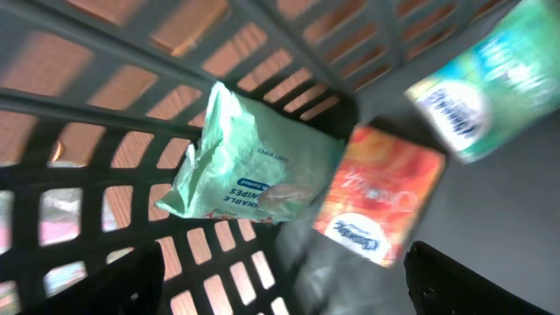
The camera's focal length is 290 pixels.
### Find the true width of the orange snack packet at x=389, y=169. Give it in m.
About 0.051 m

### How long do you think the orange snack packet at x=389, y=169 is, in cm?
About 7.2 cm

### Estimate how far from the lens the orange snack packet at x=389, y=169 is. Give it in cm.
About 16.1 cm

